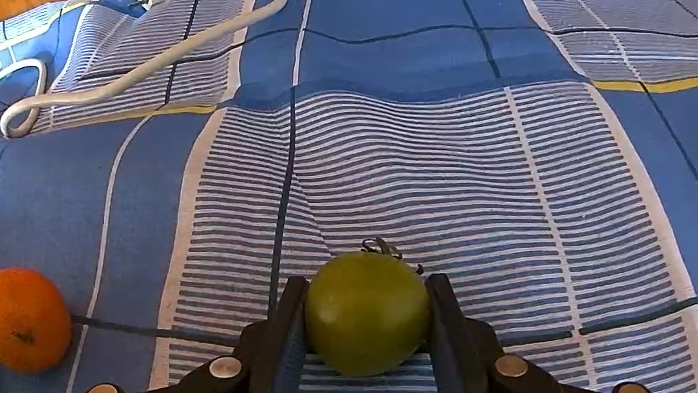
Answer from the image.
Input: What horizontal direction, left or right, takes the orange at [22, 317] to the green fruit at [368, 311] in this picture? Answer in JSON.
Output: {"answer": "right"}
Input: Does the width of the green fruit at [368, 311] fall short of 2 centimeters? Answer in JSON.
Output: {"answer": false}
